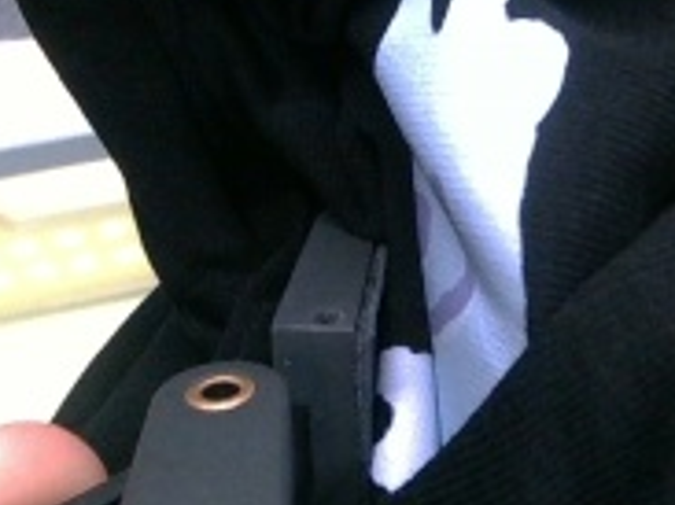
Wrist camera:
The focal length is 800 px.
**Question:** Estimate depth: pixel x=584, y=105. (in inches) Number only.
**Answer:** 2.4

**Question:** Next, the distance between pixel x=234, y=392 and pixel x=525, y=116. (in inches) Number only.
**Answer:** 1.4

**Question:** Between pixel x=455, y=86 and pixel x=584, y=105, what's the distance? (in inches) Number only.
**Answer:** 0.4

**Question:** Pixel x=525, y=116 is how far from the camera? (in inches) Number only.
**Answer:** 2.5

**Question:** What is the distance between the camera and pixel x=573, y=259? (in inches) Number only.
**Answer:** 2.5

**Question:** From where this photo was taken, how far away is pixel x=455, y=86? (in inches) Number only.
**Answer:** 2.6

